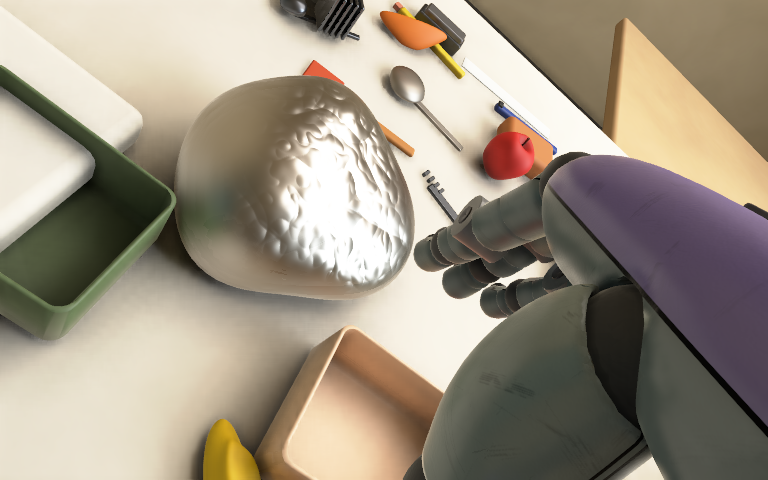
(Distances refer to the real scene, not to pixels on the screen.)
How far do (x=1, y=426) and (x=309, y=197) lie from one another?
20.5cm

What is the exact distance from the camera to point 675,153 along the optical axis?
1231 mm

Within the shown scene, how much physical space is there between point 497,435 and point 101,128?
33.7cm

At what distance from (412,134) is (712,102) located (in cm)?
258.2

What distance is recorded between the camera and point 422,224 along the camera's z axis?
1.697 feet

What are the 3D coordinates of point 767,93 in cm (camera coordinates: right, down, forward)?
(176.5, -67.4, 245.9)

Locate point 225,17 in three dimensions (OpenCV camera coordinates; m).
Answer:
(-0.147, -0.207, 0.497)

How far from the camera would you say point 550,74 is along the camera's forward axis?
9.008ft

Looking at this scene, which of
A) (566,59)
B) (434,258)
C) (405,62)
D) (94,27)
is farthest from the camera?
(566,59)

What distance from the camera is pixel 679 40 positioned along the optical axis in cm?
243.8

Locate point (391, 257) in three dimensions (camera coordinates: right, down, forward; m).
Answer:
(0.006, 0.013, 0.401)

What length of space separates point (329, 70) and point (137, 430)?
1.249 ft

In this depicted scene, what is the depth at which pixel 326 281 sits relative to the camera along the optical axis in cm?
36.9

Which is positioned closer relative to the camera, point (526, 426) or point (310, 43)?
point (526, 426)

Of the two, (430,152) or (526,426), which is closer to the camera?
(526,426)

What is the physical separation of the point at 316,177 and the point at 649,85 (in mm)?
1278

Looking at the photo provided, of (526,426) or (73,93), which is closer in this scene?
(526,426)

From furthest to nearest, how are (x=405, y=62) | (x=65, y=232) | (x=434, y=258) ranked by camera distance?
(x=405, y=62) > (x=65, y=232) > (x=434, y=258)

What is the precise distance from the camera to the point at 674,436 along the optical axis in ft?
0.206

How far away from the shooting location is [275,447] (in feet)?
0.997

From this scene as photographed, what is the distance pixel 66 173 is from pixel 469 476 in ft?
1.029

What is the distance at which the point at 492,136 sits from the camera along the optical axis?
2.176 feet

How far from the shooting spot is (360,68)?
0.576 metres
